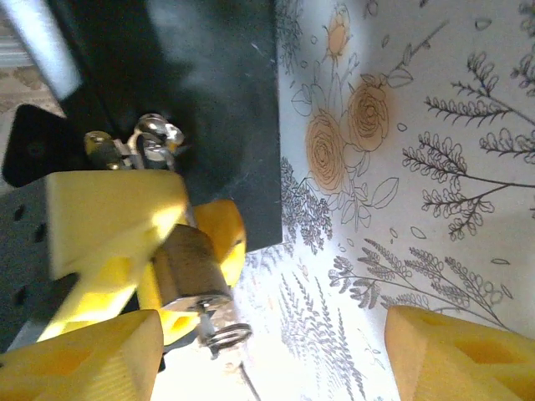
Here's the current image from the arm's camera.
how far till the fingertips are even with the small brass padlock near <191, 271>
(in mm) 10
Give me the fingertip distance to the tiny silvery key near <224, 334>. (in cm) 1.6
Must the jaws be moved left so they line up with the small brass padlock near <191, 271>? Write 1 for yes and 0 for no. 1
